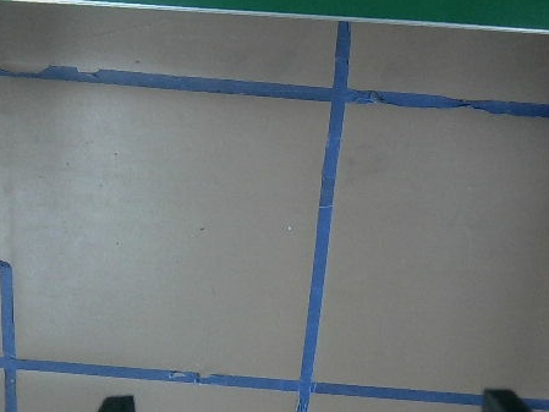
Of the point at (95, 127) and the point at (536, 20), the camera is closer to the point at (536, 20).
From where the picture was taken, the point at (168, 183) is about 42.9 cm away.
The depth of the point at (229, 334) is 46.1 cm.
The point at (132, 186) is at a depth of 43.0 cm.
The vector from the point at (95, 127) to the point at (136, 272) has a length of 11.7 cm.
